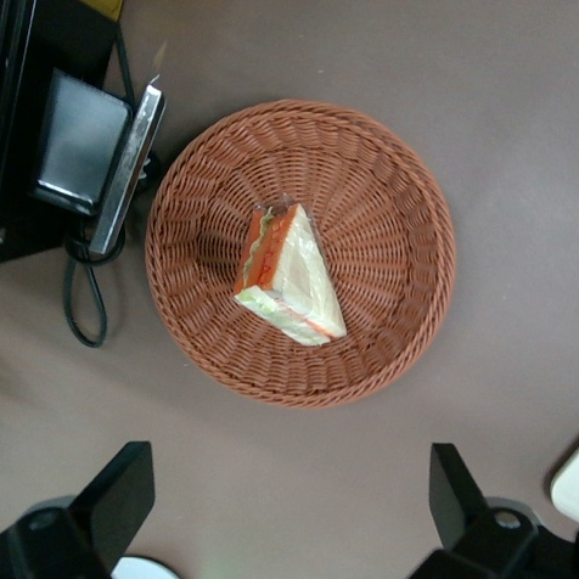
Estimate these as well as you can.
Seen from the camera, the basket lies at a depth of 47.0 centimeters.
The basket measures 29.0 centimeters across.
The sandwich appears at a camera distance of 39.2 centimeters.
